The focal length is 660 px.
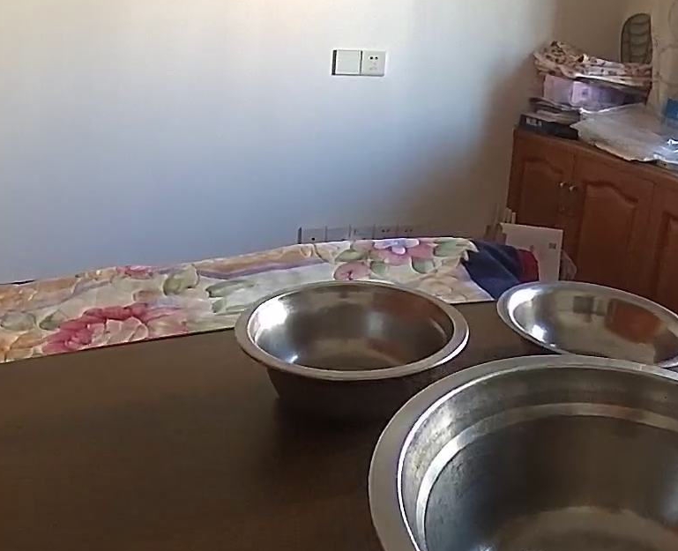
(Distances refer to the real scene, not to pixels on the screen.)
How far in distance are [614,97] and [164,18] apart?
1.431 m

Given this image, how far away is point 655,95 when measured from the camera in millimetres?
1884

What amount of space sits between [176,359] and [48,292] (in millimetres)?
984

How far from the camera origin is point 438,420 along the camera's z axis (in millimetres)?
185

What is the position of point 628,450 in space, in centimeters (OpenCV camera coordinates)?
(9.8, 5.7, 20.0)

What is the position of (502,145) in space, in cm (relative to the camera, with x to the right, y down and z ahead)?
(55.9, -47.5, 226.0)

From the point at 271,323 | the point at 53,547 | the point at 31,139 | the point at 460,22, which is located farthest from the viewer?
the point at 460,22

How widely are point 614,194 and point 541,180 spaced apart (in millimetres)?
383

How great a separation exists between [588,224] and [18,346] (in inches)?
61.12

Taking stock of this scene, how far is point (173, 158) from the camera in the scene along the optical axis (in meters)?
1.991

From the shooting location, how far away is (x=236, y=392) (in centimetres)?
37.5

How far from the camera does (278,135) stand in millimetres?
2060

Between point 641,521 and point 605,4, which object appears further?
point 605,4

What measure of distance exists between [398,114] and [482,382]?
2.021 metres

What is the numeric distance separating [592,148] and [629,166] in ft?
0.689

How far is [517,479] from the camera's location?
203 mm

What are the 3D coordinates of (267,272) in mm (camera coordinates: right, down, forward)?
(-145, -8, 1333)

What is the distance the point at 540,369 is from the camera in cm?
20.8

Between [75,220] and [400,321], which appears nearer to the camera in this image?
[400,321]

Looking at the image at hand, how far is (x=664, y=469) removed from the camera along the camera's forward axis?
19.4cm

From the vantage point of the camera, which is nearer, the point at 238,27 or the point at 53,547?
the point at 53,547

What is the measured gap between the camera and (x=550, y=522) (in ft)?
0.655

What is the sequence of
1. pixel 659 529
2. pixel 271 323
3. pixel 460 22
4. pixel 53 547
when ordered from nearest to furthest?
pixel 659 529
pixel 53 547
pixel 271 323
pixel 460 22
